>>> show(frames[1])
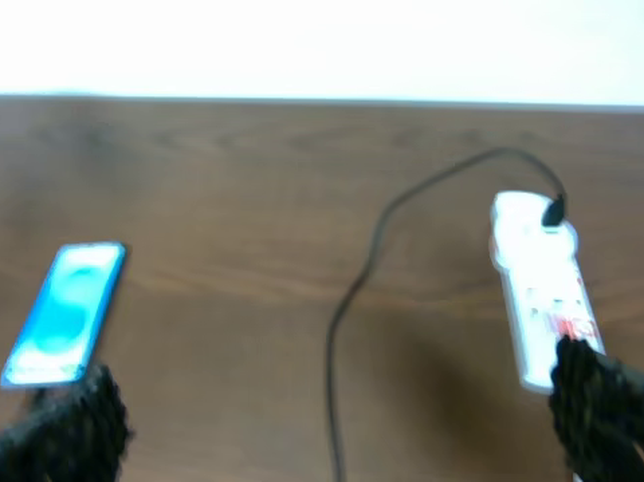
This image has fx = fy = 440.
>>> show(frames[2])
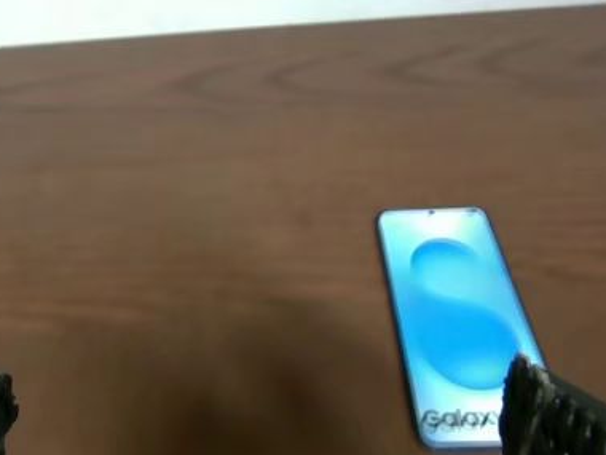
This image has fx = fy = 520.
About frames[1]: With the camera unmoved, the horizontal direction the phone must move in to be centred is right.
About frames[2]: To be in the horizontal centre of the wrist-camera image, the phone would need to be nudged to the left.
